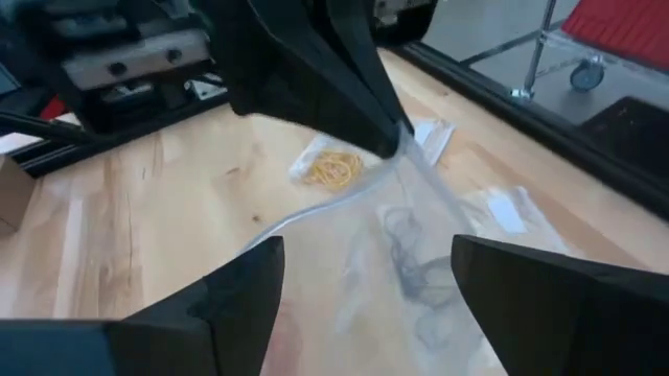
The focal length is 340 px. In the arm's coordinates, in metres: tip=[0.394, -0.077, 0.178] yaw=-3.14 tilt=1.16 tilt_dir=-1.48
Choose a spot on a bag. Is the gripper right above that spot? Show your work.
Bag: at (355, 240)
Spot straight below the gripper: below the image
Gap right in the image ≈ -0.028 m
Gap up in the image ≈ 0.136 m
Image right, in the arm's axes = (cos(yaw), sin(yaw)) = (cos(-3.14), sin(-3.14)) = (-1.000, -0.002)
Image up, in the arm's axes = (-sin(yaw), cos(yaw)) = (0.002, -1.000)
Move = gap right · image right + gap up · image up = -0.028 · (-1.000, -0.002) + 0.136 · (0.002, -1.000) = (0.028, -0.136) m
New position = tip + move = (0.394, -0.077) + (0.028, -0.136) = (0.422, -0.213) m
Distance to move = √(0.028² + (-0.136)²) = 0.139 m
Lined up (within 0.02 m)? 0.139 ≥ 0.02, so no
